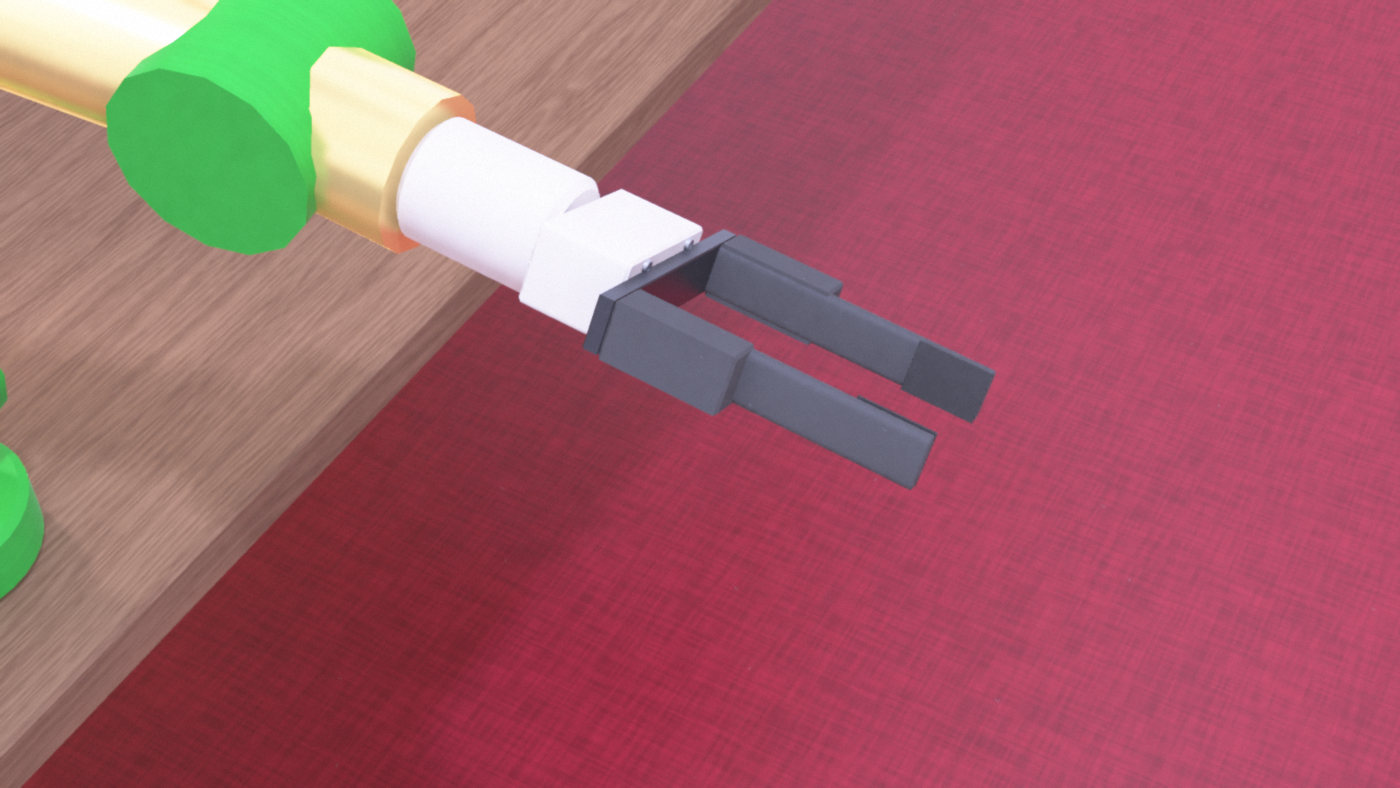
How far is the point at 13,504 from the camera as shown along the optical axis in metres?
0.854

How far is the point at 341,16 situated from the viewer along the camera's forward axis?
646 millimetres

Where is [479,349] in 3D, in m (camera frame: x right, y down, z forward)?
(-0.233, -0.047, 1.960)

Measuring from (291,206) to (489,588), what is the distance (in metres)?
1.125

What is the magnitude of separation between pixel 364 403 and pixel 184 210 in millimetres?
321

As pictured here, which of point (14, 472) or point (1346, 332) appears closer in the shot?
point (14, 472)

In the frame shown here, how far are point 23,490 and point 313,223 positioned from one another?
0.254 meters

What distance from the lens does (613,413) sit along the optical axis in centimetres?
189.1

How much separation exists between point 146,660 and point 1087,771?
2.754 feet

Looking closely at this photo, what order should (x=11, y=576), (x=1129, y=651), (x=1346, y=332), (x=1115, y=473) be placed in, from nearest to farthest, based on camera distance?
(x=11, y=576), (x=1129, y=651), (x=1115, y=473), (x=1346, y=332)

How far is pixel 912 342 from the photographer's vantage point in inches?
24.68

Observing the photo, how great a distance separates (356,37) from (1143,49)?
1848 mm

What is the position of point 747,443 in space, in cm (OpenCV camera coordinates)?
(4.8, 5.0, 185.9)

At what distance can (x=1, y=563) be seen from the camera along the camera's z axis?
845 millimetres

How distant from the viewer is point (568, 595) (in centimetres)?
172.3

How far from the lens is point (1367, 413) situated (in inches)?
74.05

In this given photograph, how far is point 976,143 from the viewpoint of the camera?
7.233ft

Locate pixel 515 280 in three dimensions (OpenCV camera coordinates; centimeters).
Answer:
(-6.2, -3.8, 62.0)

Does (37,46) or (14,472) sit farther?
(14,472)

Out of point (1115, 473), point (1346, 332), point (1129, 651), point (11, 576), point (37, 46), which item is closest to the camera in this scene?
point (37, 46)

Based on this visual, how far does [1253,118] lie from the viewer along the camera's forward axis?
2.235m

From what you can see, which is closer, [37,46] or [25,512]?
[37,46]

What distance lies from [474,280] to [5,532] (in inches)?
11.49
